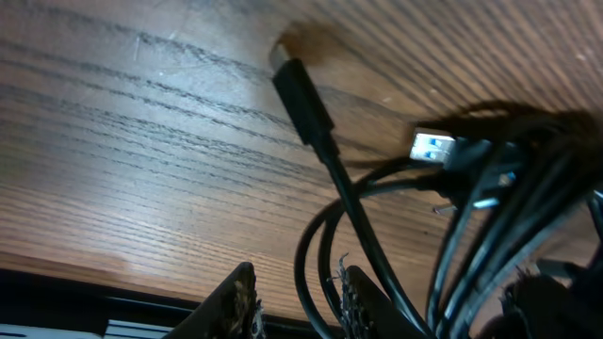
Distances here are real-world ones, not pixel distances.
dist the point at (165, 308) to the point at (17, 165) ... 14 centimetres.
dist the point at (513, 130) to the point at (142, 38) ... 12 centimetres.
dist the point at (88, 61) to the point at (413, 166) ... 12 centimetres.
the point at (513, 130) depth ... 10 centimetres.
the point at (86, 81) range from camera ... 9 centimetres.
